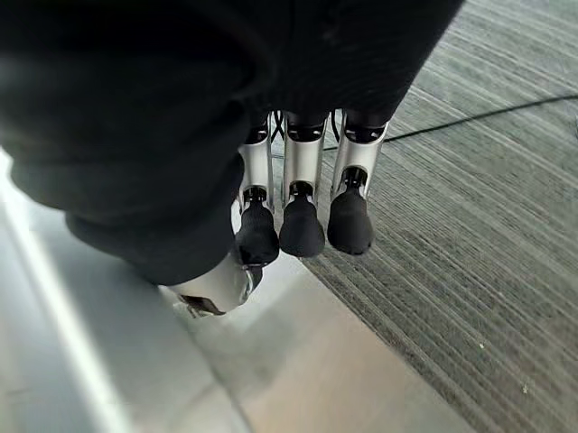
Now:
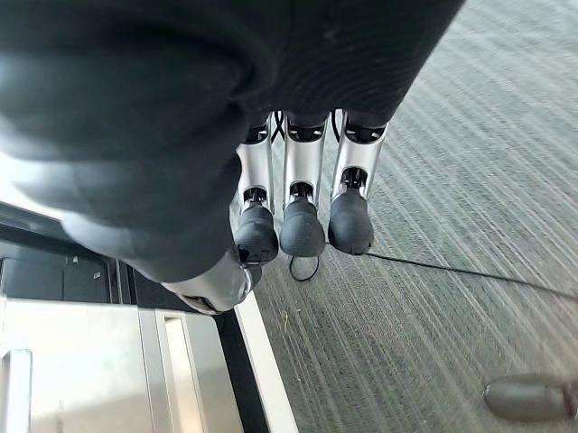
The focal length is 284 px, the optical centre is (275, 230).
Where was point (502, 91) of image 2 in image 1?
out of view
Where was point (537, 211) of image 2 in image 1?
out of view
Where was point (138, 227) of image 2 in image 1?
on the gripper
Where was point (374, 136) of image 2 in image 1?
on the gripper
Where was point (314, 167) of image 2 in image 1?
moved
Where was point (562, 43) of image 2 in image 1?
out of view
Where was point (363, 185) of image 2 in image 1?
on the gripper
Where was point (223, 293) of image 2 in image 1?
on the gripper
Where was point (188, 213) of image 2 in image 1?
on the gripper
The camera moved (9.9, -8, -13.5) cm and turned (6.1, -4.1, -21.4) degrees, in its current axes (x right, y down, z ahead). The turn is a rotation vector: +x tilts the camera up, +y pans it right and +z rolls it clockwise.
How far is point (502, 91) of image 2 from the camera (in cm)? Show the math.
In image 1: out of view, so can't triangulate
Depth ≈ 65.0 cm
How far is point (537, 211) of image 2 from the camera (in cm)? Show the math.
In image 1: out of view, so can't triangulate
Depth ≈ 54.9 cm
